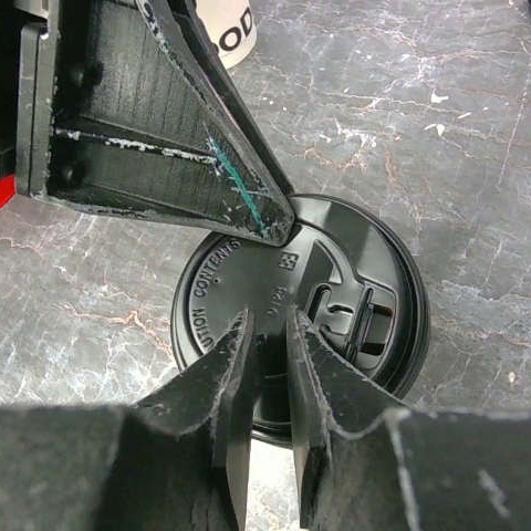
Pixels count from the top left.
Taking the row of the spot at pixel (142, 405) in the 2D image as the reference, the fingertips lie above it.
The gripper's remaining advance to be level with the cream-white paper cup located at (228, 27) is 28.1 cm.
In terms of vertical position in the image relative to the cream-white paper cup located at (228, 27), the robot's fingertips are further down.
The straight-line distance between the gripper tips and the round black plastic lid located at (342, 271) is 3.0 cm.
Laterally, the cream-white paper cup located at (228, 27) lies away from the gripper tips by 3.4 cm left.
